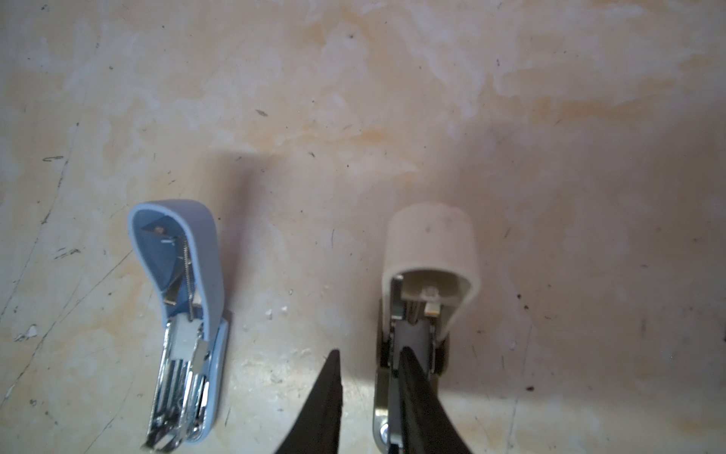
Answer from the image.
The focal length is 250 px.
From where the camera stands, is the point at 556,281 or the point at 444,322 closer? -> the point at 444,322
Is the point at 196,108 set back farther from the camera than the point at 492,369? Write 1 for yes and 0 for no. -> 1
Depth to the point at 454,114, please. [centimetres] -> ~12.1 centimetres
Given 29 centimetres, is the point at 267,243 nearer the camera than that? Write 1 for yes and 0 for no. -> 1
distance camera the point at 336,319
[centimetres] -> ~12.3 centimetres
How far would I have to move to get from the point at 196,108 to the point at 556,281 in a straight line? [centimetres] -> ~19.5 centimetres
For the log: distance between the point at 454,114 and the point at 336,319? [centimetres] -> ~10.8 centimetres
